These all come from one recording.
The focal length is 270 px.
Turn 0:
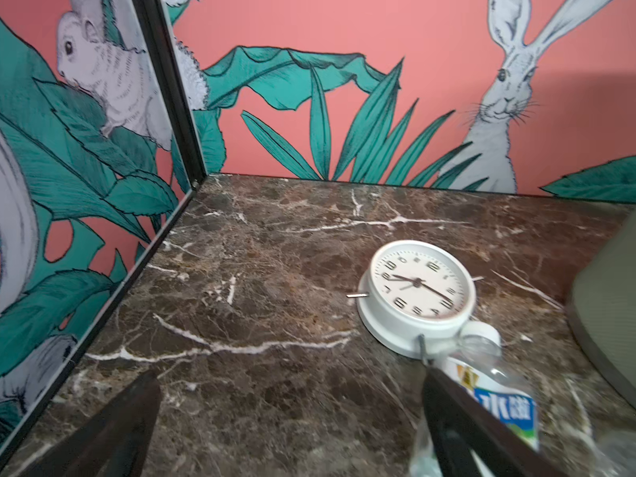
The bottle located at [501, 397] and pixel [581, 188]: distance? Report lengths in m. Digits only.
0.483

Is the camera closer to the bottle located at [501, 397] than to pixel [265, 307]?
yep

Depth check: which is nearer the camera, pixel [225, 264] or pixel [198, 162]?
pixel [225, 264]

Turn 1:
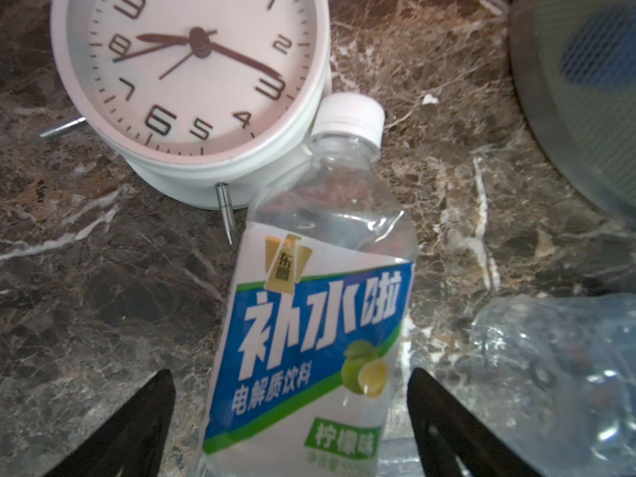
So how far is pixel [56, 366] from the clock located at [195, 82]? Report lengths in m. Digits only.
0.152

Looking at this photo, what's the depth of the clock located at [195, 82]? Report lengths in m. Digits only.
0.099

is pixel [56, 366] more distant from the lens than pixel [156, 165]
yep

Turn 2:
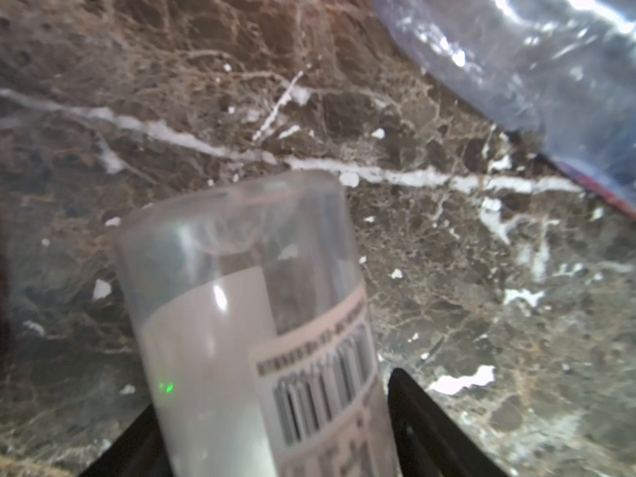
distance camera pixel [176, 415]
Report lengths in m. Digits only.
0.051

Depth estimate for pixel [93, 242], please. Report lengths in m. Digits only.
0.087

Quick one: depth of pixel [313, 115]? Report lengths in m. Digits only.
0.102

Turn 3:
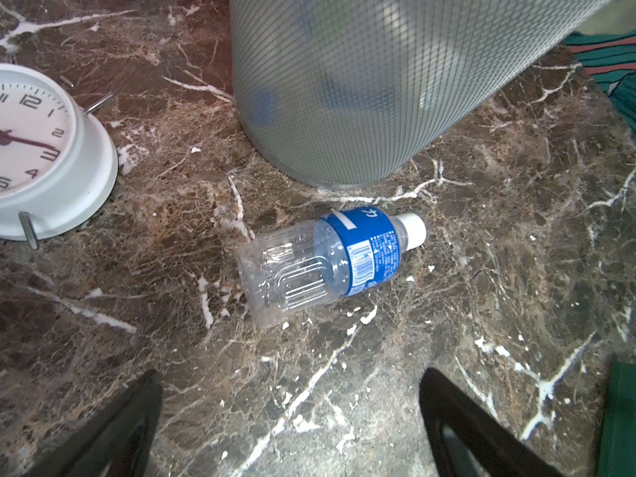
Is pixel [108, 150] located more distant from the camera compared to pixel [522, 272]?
nope

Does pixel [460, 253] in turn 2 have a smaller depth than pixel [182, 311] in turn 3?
yep

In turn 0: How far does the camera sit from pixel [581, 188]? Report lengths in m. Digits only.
0.518

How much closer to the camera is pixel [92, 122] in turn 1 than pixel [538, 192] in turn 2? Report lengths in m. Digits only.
0.043

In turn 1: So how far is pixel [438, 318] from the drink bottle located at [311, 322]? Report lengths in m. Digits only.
0.101

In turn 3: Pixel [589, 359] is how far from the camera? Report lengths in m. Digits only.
0.320

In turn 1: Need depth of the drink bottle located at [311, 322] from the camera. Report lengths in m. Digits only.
0.087

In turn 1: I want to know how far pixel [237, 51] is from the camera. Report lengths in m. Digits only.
0.101

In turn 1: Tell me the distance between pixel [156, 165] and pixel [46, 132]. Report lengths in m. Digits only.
0.101

